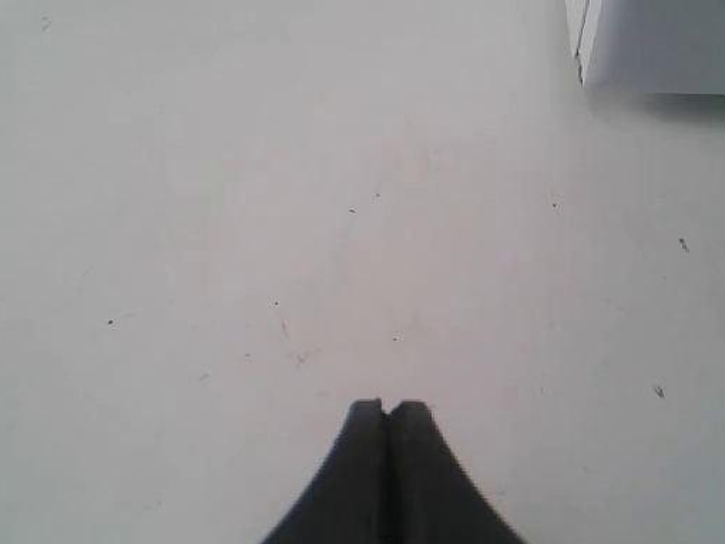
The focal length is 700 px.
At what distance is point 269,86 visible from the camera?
1.326 ft

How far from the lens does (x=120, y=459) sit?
0.819ft

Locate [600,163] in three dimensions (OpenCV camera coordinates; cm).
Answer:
(11.8, -5.4, 34.7)

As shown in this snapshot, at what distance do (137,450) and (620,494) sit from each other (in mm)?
166

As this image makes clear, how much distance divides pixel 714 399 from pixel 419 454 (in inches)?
7.97

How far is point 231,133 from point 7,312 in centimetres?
14.3

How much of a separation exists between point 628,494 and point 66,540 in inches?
7.25

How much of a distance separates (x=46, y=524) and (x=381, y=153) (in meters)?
0.221

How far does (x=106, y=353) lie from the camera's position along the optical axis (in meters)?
0.281

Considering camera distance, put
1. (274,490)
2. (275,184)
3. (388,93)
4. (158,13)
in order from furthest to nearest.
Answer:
(158,13)
(388,93)
(275,184)
(274,490)

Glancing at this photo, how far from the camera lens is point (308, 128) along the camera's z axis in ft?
1.233

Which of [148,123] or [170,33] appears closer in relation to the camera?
[148,123]

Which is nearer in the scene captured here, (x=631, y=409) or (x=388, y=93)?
(x=631, y=409)

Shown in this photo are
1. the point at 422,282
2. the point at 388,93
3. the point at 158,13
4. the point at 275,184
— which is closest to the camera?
the point at 422,282

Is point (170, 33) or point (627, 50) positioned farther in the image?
point (170, 33)

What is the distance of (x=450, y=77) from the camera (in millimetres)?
402

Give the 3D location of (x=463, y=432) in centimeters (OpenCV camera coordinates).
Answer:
(3.6, 5.7, 25.1)

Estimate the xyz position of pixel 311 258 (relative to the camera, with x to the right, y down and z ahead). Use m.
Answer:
(-0.023, -0.006, 0.311)

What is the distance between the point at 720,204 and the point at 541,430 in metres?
0.153

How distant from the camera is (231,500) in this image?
238 millimetres

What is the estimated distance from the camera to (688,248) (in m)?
0.306

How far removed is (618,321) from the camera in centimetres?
28.2

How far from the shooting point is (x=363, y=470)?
0.091 metres
